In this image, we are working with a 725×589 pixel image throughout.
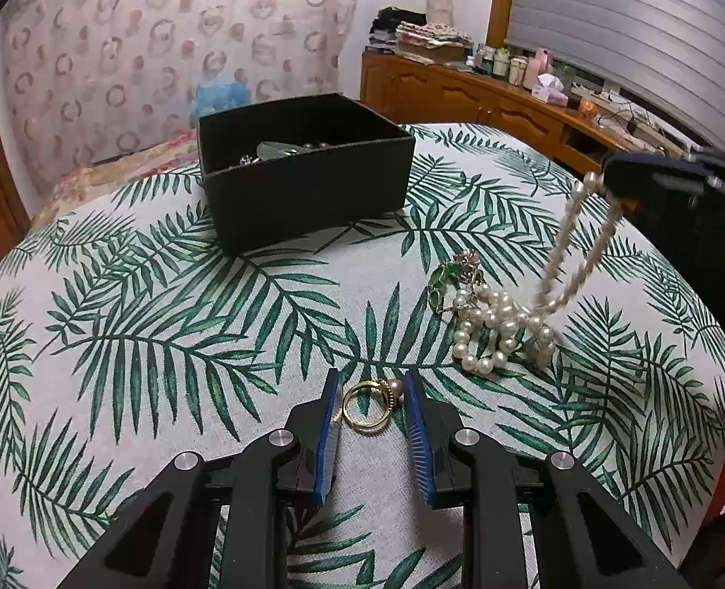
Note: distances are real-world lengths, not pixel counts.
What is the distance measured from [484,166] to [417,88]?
157.4cm

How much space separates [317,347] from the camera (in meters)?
0.14

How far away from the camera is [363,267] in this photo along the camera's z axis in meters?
0.18

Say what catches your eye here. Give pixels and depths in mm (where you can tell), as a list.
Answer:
- pearl necklace [560, 263]
- palm-leaf cloth [169, 335]: 140 mm
- gold ring [370, 404]
- black box [303, 176]: 162 mm
- green brooch [449, 273]: 175 mm

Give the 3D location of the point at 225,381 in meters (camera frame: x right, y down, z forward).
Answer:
(-0.061, 0.038, 0.128)

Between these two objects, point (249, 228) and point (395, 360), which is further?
point (249, 228)

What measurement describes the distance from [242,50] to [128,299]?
200.2 centimetres

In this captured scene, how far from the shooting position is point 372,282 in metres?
0.17

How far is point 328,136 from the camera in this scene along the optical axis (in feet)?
0.87

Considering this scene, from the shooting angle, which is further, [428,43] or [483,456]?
[428,43]

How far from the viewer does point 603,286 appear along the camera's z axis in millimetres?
186

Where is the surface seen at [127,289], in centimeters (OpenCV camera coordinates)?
(-14.6, -0.4, 15.7)

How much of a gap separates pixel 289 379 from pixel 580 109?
1569 mm

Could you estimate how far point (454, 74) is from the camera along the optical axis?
1218mm

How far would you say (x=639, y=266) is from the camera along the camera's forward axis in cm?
20.9

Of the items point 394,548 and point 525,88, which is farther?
point 525,88

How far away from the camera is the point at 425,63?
4.403ft

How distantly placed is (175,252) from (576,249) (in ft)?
0.97
